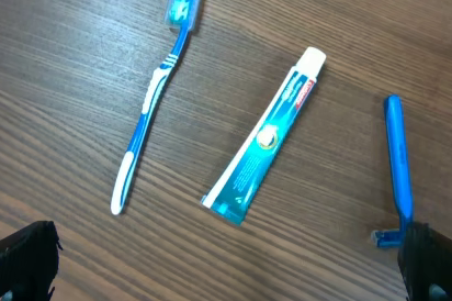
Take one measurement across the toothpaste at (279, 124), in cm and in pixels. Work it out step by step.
Physical span ≈ 14.1 cm
Edges: (219, 213), (325, 58)
Span in the image = sqrt((325 - 219)^2 + (213 - 58)^2) = 188 px
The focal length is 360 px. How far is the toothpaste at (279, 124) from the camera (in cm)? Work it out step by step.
Depth = focal length * physical span / span in the image = 360 * 14.1 / 188 = 27.0 cm
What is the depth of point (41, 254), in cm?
8.7
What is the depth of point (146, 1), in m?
0.29
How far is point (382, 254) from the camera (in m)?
0.27
